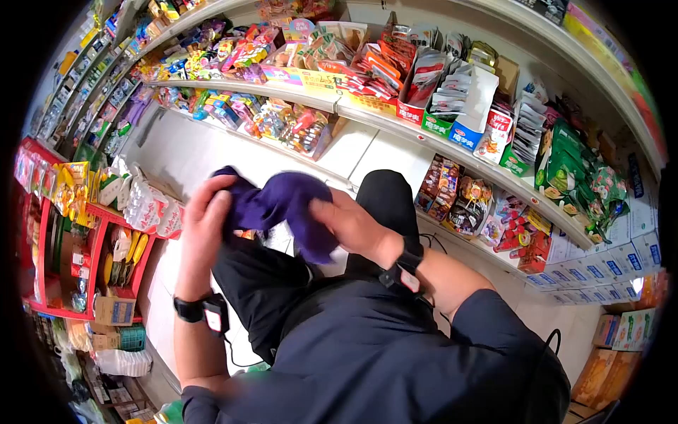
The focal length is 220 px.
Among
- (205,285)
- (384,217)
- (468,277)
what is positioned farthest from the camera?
(384,217)

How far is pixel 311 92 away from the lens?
578 mm

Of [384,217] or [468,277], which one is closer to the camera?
[468,277]

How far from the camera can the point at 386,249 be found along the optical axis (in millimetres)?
294

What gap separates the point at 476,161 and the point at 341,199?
1.253ft

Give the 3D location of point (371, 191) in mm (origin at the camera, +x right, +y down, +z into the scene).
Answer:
(66, -61, 525)

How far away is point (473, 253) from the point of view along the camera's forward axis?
86.1 cm

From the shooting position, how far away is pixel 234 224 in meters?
0.265

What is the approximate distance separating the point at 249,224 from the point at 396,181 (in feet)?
1.238

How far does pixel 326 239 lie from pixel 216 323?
206 millimetres

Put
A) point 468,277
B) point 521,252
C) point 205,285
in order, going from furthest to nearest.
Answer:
1. point 521,252
2. point 468,277
3. point 205,285

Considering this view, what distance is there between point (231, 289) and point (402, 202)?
46.4cm

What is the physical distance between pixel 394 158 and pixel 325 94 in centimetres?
47.3

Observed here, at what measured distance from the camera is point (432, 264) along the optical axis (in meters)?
0.300

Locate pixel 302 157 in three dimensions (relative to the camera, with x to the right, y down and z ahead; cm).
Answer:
(-18.8, -26.1, 94.3)

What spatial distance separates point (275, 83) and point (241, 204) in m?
0.579

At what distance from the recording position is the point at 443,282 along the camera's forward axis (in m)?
0.297

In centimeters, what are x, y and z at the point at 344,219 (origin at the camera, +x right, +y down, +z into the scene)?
(0.0, 0.4, 25.4)

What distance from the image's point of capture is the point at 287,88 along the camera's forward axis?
618 millimetres

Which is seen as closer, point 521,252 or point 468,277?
point 468,277

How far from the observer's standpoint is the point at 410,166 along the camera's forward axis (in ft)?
2.982

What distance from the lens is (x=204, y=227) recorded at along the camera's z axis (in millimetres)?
232
